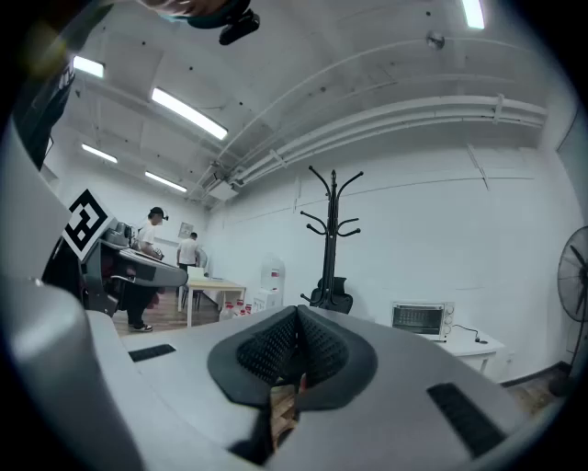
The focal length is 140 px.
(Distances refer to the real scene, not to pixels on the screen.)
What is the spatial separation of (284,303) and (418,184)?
244.5 centimetres

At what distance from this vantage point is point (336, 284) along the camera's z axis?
139.3cm

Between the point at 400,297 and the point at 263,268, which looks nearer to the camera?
the point at 400,297

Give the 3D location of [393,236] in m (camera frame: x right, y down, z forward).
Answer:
(1.091, 0.009, 1.368)

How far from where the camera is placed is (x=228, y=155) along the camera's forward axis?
3160mm

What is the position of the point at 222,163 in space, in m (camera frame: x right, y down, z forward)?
(-1.960, -1.953, 3.234)

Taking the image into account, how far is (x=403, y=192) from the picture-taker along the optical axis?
140.4cm

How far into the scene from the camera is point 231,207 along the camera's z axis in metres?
4.099

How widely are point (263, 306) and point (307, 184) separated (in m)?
2.135

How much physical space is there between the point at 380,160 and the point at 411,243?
49.33 inches

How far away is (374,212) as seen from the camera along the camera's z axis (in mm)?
1582

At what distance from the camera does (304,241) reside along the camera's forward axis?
6.870ft

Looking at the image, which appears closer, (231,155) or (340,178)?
(340,178)

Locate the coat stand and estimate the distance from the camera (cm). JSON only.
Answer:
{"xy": [332, 230], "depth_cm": 70.4}

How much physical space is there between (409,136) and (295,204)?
217.2cm

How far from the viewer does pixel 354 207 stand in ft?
5.802

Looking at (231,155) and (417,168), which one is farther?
(231,155)

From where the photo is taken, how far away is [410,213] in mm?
1309
